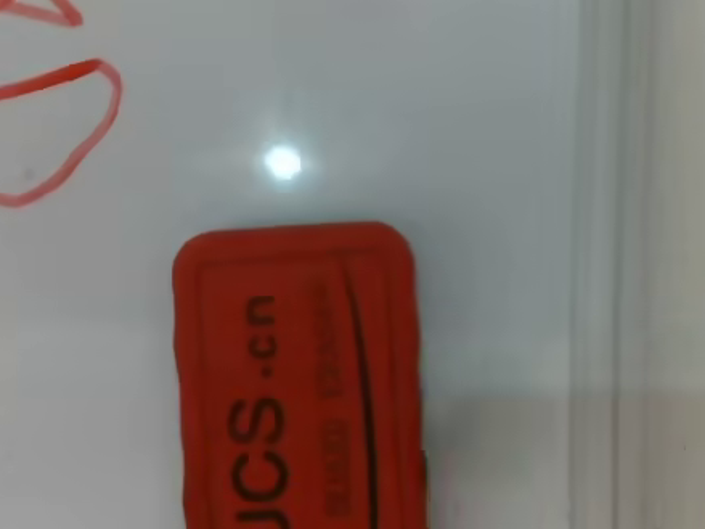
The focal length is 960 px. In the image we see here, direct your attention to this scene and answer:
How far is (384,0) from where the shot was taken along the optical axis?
0.821ft

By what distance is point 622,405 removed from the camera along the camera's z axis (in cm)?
24.6

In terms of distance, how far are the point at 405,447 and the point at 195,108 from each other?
0.333 feet

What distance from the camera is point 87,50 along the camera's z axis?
9.86 inches

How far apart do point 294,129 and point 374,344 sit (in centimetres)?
6.2

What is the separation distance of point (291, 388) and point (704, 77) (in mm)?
132

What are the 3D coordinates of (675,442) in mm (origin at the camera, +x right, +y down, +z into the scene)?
(82, 45, 251)

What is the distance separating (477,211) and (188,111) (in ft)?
0.259

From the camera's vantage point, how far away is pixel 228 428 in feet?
0.742

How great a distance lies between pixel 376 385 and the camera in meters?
0.226

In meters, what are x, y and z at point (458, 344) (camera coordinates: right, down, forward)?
(0.027, 0.021, 0.248)

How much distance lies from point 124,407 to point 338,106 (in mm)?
95

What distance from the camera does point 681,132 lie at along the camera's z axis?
25.3 cm

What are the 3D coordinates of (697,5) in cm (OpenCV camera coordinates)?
(8.8, -6.6, 25.3)

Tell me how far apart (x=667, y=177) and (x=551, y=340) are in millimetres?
51

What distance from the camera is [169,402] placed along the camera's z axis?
248mm

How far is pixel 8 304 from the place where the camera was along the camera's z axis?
0.250 m

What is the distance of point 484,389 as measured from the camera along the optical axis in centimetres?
24.8
